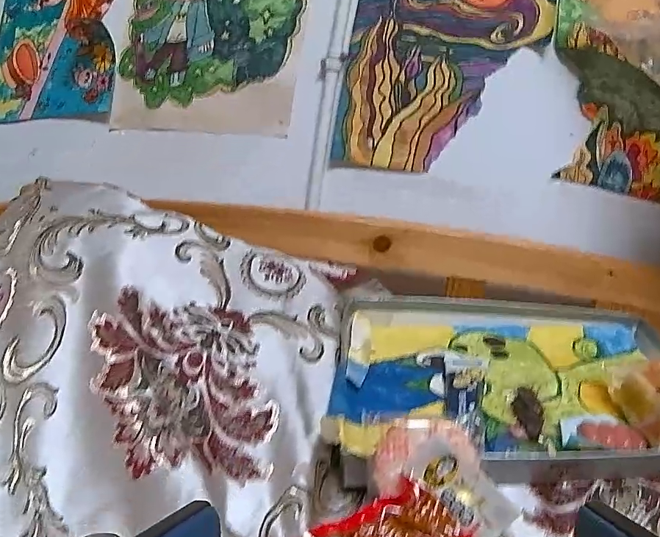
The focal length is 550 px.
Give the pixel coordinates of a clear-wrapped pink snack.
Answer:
[428, 456]

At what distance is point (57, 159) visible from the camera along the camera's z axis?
2.410 ft

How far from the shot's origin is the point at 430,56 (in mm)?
671

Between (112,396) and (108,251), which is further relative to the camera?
(108,251)

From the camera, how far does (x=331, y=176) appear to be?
2.317 feet

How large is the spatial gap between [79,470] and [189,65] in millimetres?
564

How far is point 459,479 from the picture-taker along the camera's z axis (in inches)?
13.28

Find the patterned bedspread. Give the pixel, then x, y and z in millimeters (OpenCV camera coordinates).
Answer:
(24, 382), at (-215, 68, 336)

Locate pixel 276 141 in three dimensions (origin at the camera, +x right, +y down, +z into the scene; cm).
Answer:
(-7.1, -16.7, 70.6)

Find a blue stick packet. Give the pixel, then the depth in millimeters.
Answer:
(461,397), 466 millimeters

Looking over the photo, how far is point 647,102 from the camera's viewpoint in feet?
2.120

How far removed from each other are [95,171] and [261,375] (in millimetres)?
482

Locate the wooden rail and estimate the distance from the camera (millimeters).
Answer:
(465,257), 636 millimeters

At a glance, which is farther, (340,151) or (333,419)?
(340,151)

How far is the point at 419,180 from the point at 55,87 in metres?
0.551

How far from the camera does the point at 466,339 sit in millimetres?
577

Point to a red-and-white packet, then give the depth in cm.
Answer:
(608, 435), 39.8 cm

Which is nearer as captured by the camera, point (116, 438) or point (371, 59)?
point (116, 438)

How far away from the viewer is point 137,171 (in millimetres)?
727

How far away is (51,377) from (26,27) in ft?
2.170

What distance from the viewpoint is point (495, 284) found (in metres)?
0.635

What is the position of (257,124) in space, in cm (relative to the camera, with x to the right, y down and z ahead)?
(-9.7, -19.0, 70.4)
